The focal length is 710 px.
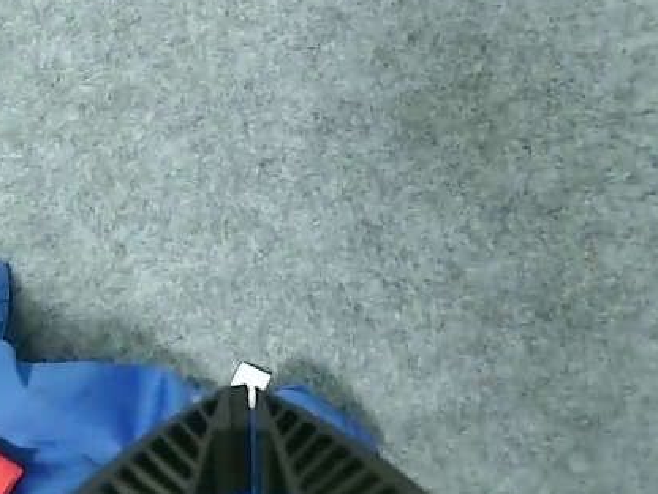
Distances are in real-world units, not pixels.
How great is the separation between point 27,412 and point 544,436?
197 millimetres

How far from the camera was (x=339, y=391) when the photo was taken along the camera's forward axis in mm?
286

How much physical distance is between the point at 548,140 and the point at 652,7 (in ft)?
0.214

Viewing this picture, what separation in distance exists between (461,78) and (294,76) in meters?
0.068

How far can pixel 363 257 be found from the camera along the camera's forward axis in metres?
0.292

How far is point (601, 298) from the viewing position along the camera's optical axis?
0.924 ft

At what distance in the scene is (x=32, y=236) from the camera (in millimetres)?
307

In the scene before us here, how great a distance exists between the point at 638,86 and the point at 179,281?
0.653 feet

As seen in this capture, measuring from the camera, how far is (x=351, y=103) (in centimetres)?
30.1

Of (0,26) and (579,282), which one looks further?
(0,26)

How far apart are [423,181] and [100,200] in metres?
0.138

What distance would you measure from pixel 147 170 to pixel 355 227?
0.093 m

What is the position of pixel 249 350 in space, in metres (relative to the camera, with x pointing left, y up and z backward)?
(0.033, -0.043, -0.291)

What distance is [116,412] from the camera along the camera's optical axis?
0.887ft

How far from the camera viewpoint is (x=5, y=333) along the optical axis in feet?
0.928

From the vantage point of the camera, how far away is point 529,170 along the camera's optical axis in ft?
0.952

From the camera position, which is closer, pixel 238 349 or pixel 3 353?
pixel 3 353

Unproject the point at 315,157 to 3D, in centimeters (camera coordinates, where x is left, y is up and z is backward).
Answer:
(0.6, 3.7, -29.9)

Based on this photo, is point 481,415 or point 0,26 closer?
point 481,415

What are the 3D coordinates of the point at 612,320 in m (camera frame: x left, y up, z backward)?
(-0.109, -0.028, -0.280)

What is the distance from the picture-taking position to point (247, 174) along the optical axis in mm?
301
